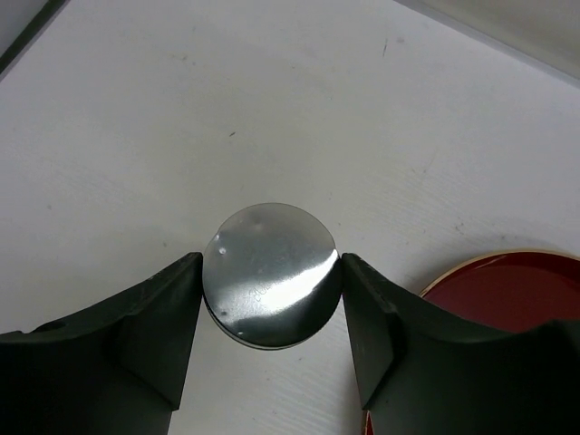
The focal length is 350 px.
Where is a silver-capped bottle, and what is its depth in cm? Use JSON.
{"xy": [270, 263], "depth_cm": 13.5}
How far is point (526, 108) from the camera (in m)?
0.357
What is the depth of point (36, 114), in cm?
30.3
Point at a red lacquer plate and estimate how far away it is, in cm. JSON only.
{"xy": [507, 290], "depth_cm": 30.3}
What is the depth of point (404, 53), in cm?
35.9
